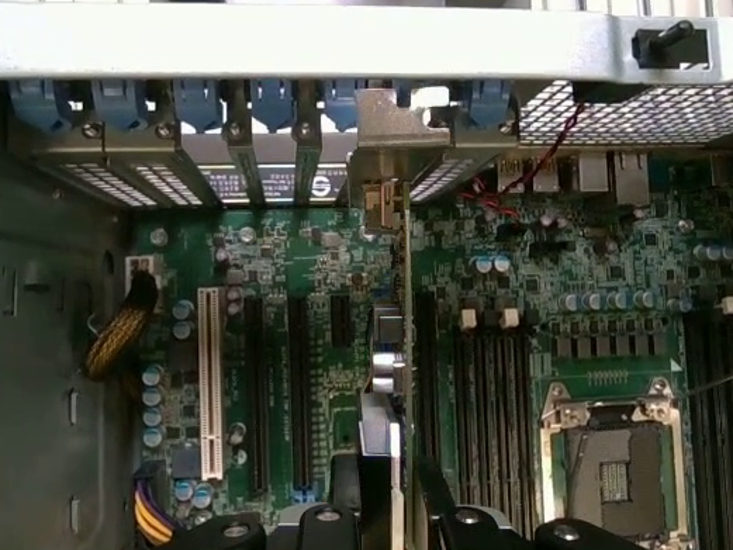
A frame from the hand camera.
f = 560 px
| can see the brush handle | No |
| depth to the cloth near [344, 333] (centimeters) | Not in the image |
